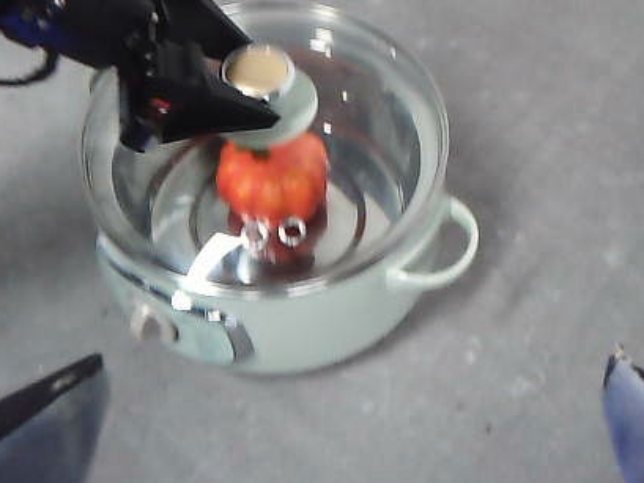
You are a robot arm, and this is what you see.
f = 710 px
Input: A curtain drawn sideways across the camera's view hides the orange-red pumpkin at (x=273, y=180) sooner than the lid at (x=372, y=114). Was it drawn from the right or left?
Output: left
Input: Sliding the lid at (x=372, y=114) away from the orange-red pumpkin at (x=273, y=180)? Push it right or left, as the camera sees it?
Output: right
